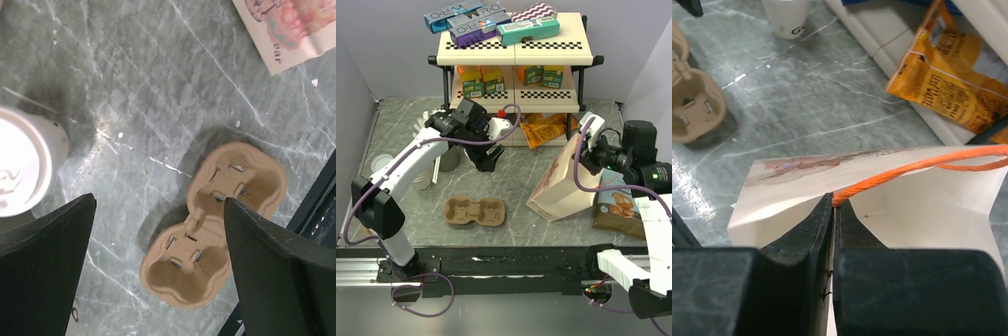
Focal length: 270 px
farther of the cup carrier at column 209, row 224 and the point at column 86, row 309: the point at column 86, row 309
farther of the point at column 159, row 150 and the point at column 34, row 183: the point at column 159, row 150
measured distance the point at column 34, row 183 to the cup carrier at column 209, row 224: 191 millimeters
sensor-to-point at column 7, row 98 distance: 305 millimeters
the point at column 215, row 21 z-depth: 305 millimeters
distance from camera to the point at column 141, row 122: 325 millimeters
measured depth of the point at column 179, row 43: 308 millimeters
